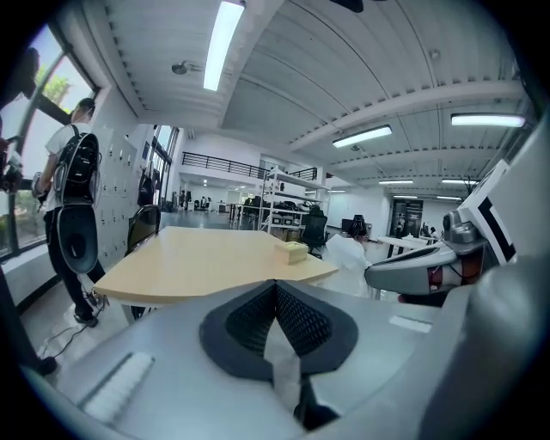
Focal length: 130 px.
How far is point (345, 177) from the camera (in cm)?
451.6
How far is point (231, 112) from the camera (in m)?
1.97
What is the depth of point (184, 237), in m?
0.77
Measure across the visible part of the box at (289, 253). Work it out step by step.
True size ≈ 17.6 cm
Endpoints: (274, 253), (307, 253)
Size in pixels = 307 − 274 = 33 px
